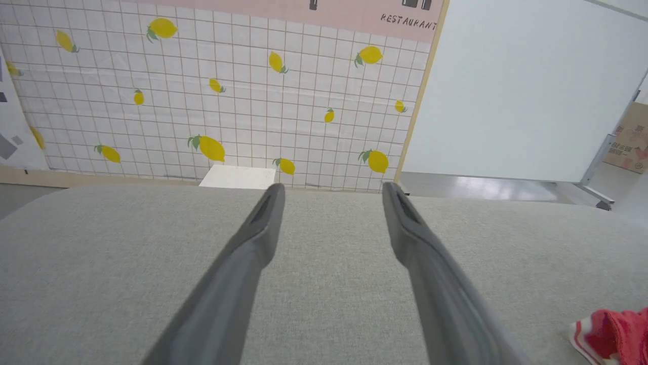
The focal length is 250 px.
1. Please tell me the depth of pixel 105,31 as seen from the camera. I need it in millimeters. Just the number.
664
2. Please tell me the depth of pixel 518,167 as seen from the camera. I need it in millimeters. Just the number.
1268
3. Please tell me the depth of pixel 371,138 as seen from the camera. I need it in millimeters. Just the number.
904
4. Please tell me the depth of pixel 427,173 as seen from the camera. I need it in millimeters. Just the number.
1233
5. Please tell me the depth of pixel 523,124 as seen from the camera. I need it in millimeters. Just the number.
1150
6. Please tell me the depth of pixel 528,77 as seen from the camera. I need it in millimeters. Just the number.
1039
